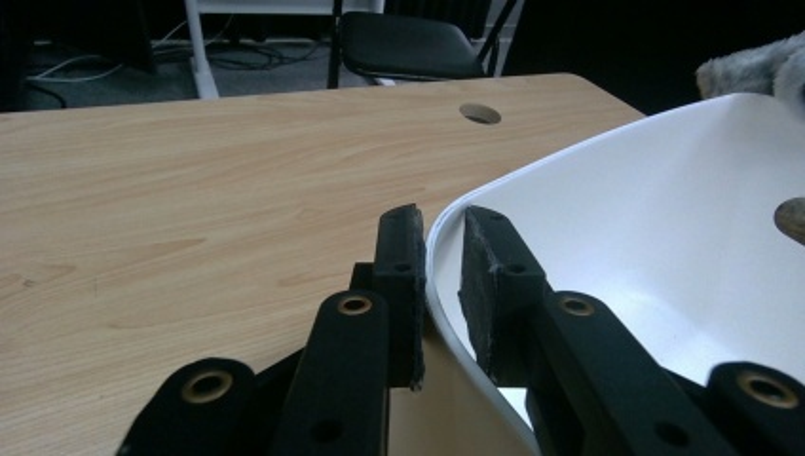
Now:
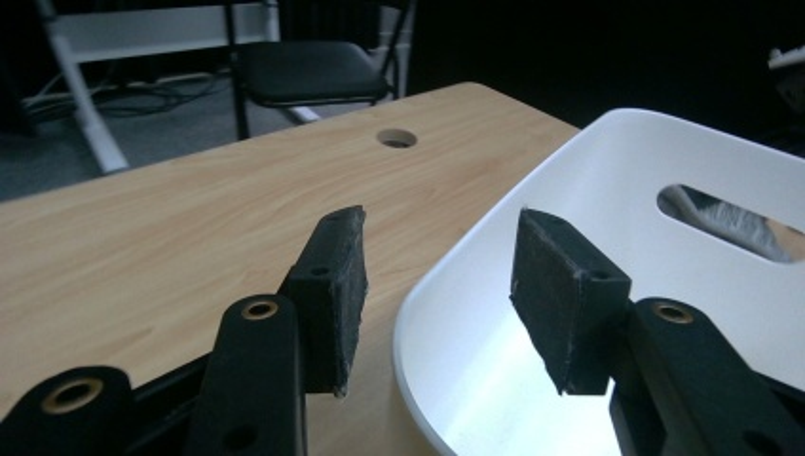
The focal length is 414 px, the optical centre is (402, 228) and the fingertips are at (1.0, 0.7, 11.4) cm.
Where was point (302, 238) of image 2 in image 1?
[363, 188]
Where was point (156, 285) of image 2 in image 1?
[217, 202]
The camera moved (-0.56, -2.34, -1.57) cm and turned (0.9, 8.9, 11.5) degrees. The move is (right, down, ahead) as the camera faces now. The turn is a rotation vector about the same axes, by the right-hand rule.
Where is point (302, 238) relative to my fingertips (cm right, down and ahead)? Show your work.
Same point in image 1: (363, 188)
Lens distortion: small
With the camera's turn undone = (363, 188) rotated by (-0.9, -8.9, -11.5) degrees = (290, 209)
Disparity in y = 209 - 238 = -29 px
Pixels from centre = 209 - 228 = -19 px
Depth = (focal length * move down - pixels from centre * move ahead) / disparity = (414 * (-2.34) - (-19) * (-1.57)) / (-29) = (-968.76 - 29.83) / (-29) = -998.59 / (-29) = 34.4 cm
Right of the camera = (x - centre x) * depth / focal length = (302 - 402) * 34.4 / 414 = -8.3 cm
Down from the camera = (y - centre y) * depth / focal length = (238 - 228) * 34.4 / 414 = 0.8 cm
From the fingertips = (right, down, depth) - fingertips = (-8.3, 0.8, 34.4) - (1.0, 0.7, 11.4) = (-9.3, 0.1, 23.0) cm
Between the fingers? no
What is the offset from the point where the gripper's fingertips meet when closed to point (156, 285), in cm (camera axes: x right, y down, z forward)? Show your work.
Same point in image 1: (217, 202)
Lens distortion: small
With the camera's turn undone = (217, 202) rotated by (-0.9, -8.9, -11.5) degrees = (133, 254)
Disparity in y = 254 - 285 = -31 px
Pixels from centre = 254 - 228 = 26 px
Depth = (focal length * move down - pixels from centre * move ahead) / disparity = (414 * (-2.34) - 26 * (-1.57)) / (-31) = (-968.76 - (-40.82)) / (-31) = -927.94 / (-31) = 29.9 cm
Right of the camera ≈ -17.9 cm
Down from the camera ≈ 4.2 cm
From the fingertips = (right, down, depth) - fingertips = (-17.9, 4.2, 29.9) - (1.0, 0.7, 11.4) = (-18.9, 3.5, 18.5) cm
Between the fingers? no
